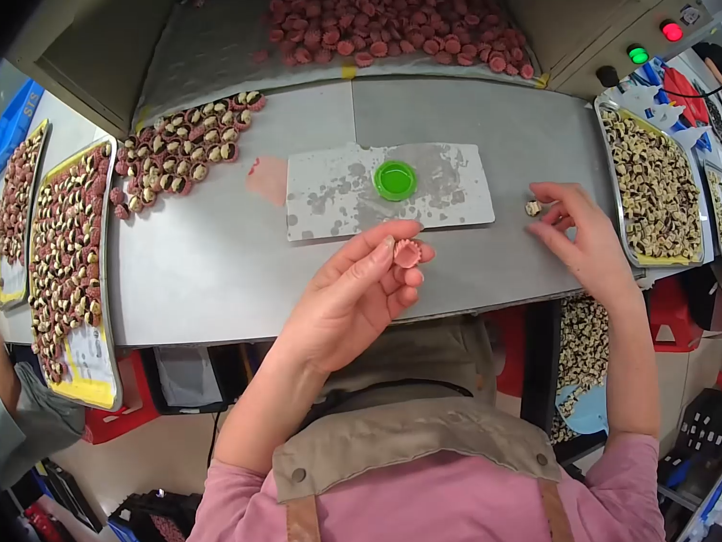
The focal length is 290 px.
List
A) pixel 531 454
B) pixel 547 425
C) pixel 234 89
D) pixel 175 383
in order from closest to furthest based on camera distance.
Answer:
pixel 531 454 → pixel 234 89 → pixel 547 425 → pixel 175 383

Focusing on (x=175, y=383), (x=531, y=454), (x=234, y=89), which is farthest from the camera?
(x=175, y=383)

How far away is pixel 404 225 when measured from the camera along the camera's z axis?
0.20 metres

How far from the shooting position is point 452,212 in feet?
0.85

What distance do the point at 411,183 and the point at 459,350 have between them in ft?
0.85

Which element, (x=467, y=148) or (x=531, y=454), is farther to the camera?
(x=467, y=148)

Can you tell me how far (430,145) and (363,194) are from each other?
0.278 feet

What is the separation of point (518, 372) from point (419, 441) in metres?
0.58

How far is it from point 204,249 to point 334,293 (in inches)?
6.21

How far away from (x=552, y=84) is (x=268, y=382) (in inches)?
19.26

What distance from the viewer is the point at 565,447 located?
569 mm

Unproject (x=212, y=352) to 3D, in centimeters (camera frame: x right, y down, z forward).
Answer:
(-37.9, 19.9, 65.2)

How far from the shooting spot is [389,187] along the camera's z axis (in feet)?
0.84

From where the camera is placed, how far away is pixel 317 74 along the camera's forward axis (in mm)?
265

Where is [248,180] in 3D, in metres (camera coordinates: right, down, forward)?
(-0.116, -0.090, 0.272)

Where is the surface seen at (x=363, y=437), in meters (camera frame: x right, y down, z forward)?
(-0.001, 0.129, 0.202)

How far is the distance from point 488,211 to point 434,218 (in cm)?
5.4

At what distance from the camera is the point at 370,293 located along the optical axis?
23.8 cm

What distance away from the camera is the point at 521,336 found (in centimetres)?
60.6

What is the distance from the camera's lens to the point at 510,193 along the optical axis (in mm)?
275

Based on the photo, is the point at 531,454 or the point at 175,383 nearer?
the point at 531,454

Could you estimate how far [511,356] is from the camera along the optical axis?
65.2 cm
